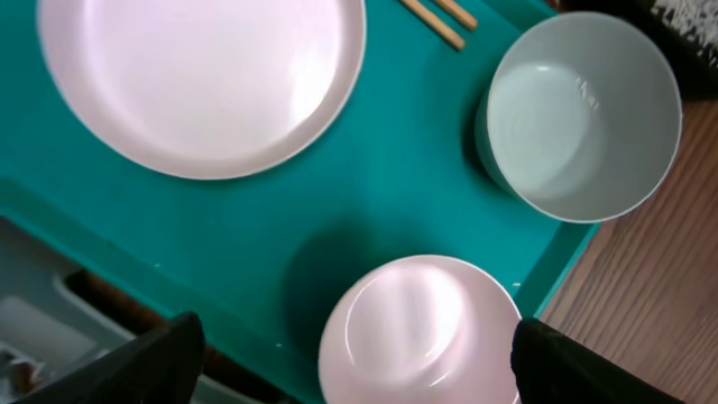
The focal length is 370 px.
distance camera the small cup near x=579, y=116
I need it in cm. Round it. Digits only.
25
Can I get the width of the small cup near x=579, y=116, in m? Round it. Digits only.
0.11
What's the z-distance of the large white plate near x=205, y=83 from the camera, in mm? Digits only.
233
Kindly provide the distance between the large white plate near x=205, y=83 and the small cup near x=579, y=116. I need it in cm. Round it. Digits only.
25
